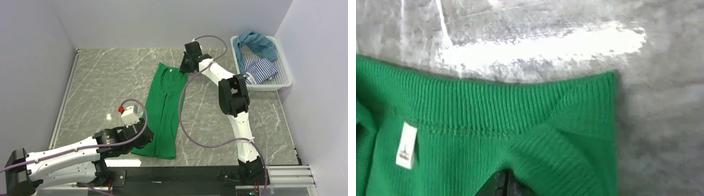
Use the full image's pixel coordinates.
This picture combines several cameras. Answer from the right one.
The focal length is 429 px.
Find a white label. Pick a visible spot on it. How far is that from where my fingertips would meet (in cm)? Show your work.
Where the fingertips would meet: at (507, 181), depth ~ 14.9 cm
White label: at (405, 145), depth ~ 18.1 cm
Forward = object depth - fingertip depth = 18.1 - 14.9 = 3.2 cm
Right of the fingertips ~ -4.4 cm
Down from the fingertips ~ -1.1 cm
Distance = sqrt(forward**2 + right**2 + down**2) = sqrt(3.2**2 + (-4.4)**2 + (-1.1)**2) = 5.6 cm
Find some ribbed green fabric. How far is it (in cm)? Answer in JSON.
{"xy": [448, 163], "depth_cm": 17.5}
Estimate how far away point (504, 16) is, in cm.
15.8
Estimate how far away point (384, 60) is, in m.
0.19
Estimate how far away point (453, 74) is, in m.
0.17
